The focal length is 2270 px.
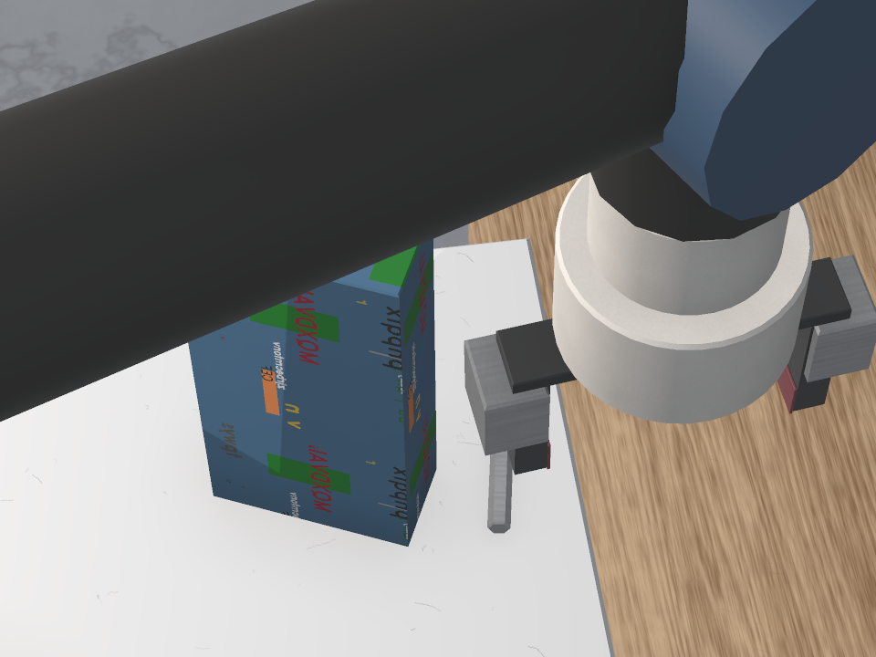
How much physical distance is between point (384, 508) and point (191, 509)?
0.088m

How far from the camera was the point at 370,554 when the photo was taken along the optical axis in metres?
0.942

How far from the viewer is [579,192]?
2.265ft

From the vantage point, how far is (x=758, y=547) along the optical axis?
2.006m

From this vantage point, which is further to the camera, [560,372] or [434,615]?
[434,615]

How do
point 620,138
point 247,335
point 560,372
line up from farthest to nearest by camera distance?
point 247,335 > point 560,372 > point 620,138

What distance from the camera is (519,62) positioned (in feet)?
1.700

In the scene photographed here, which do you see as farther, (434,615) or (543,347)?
(434,615)

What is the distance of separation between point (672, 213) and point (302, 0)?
68.3 centimetres

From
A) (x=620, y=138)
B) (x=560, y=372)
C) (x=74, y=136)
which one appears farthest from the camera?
(x=560, y=372)

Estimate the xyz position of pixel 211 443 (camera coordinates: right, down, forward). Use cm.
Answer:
(-9.2, 4.7, 92.4)

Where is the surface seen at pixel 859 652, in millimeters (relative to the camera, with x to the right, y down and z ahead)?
(361, 278, 1943)

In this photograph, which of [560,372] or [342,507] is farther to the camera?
[342,507]

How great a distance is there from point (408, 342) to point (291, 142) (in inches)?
13.88

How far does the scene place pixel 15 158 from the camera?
47.0 cm

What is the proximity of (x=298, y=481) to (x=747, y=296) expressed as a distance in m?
0.310

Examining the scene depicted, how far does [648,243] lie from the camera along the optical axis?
0.637m

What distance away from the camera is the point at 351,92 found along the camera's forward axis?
500 mm

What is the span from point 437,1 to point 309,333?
33.2 centimetres

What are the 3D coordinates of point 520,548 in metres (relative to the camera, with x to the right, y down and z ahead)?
(0.034, 0.092, 0.943)

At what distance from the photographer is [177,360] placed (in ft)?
3.284

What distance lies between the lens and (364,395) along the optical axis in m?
0.861

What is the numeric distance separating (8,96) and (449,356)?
416 mm
